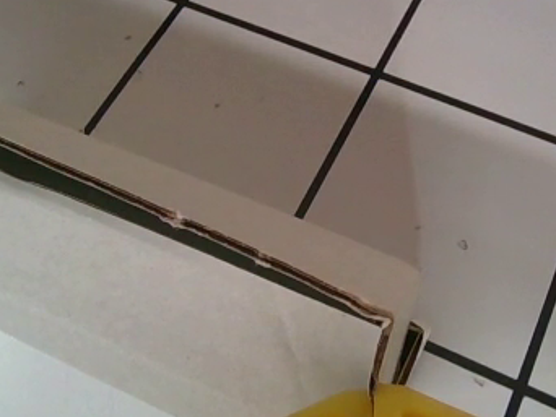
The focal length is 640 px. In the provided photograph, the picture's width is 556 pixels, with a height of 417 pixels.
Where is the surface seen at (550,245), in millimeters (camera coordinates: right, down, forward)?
(104, 14, 235)

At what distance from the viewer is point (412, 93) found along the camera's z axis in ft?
0.885

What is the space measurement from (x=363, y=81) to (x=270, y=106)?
0.041 metres

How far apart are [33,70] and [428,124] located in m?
0.177

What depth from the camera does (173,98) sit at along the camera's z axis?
0.284 metres

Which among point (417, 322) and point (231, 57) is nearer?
point (417, 322)

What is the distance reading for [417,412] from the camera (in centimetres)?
8.1

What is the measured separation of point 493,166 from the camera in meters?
0.251

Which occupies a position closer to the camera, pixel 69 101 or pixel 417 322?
pixel 417 322

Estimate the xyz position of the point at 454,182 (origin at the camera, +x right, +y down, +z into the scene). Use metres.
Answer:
(0.071, -0.010, 0.251)

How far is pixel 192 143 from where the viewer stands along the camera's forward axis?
273mm

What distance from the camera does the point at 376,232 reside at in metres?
0.246

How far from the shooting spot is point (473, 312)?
0.750 ft

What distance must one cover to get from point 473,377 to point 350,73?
137mm

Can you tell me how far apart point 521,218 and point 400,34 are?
0.100 metres

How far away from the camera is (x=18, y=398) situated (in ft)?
0.784

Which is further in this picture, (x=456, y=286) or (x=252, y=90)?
(x=252, y=90)

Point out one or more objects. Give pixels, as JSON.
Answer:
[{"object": "paper box", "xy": [114, 265]}]
